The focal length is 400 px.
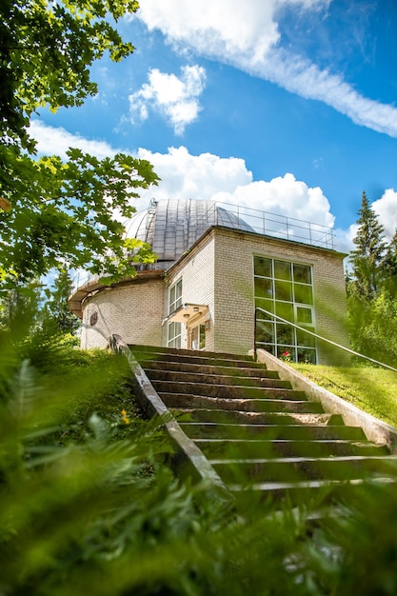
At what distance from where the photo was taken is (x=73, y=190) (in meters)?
5.00

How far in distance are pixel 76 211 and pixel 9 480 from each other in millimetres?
5043

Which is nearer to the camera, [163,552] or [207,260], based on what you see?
[163,552]

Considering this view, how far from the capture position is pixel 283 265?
12219 millimetres

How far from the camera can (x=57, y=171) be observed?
16.6 ft

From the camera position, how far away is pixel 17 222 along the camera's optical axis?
90 centimetres

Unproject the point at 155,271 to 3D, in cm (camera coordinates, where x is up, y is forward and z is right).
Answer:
(110, 1655, -179)

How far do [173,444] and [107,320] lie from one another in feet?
47.8

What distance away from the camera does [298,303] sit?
1.78ft

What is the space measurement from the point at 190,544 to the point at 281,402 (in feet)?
18.3

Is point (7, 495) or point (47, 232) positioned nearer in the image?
point (7, 495)

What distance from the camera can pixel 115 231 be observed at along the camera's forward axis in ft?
17.3

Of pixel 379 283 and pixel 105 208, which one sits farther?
pixel 105 208

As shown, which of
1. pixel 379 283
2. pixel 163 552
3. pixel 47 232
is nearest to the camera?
pixel 163 552

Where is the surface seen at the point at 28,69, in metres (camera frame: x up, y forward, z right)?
(2.89, 4.99, -2.15)

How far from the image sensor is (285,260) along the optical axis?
43.0 ft

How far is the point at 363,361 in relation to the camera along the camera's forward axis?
80cm

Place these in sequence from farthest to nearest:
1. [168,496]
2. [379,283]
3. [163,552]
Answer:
1. [379,283]
2. [168,496]
3. [163,552]

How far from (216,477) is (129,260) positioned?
3.77m

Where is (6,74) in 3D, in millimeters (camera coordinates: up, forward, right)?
(2652, 4691, -2284)

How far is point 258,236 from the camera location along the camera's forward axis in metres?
12.8

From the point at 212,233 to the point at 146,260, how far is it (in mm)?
7150

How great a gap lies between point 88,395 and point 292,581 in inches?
16.3
